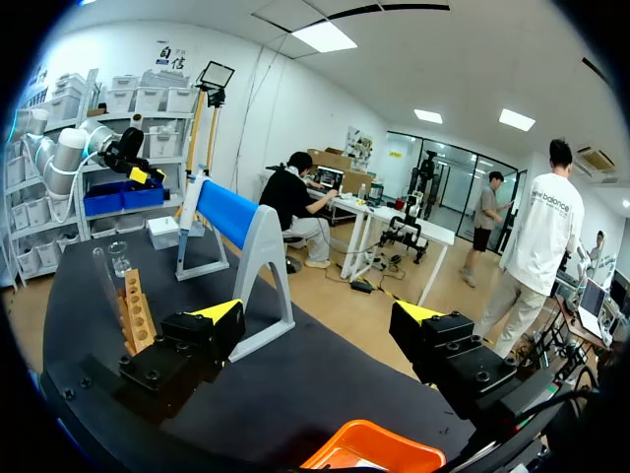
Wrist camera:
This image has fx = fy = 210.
the spot at (x=408, y=110) camera distance (m): 3.8
the spot at (x=219, y=244) vs the spot at (x=280, y=155) closest: spot at (x=219, y=244)
camera depth of the spot at (x=387, y=150) (m): 5.6
real distance the spot at (x=282, y=357) to the spot at (x=358, y=160) (m): 4.9
est. distance the spot at (x=219, y=244) to the spot at (x=349, y=276) (m): 1.8
the spot at (x=349, y=276) z-depth (m): 2.1
